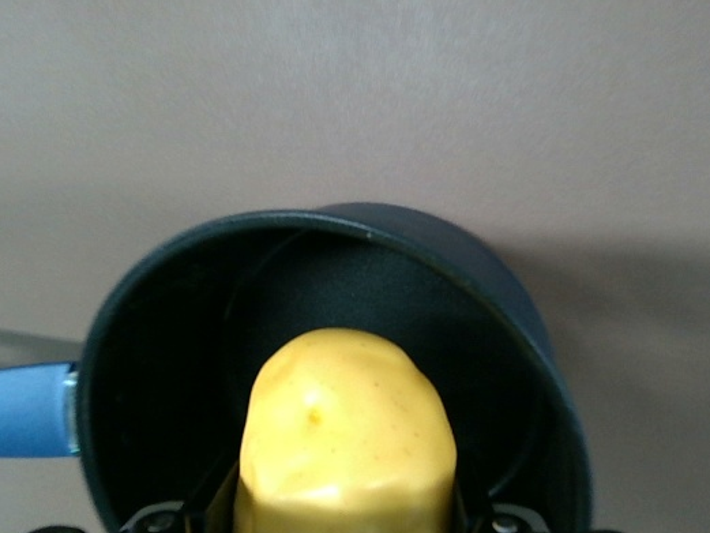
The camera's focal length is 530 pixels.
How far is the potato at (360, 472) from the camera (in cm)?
14.2
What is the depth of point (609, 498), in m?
0.22
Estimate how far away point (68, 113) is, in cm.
25.4
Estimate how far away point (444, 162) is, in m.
0.21
